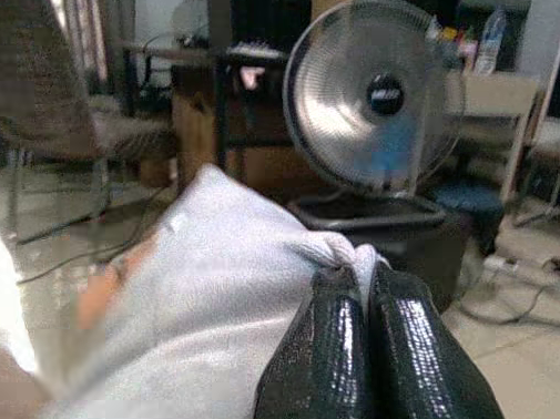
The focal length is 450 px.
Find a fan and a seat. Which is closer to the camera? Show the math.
Fan: at (374, 85), depth ≈ 100.4 cm
Seat: at (13, 36), depth ≈ 111.7 cm
Depths: 100.4 < 111.7
Closer: fan
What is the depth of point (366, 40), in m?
1.010
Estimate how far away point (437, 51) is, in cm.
106.1
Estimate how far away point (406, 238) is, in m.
1.016
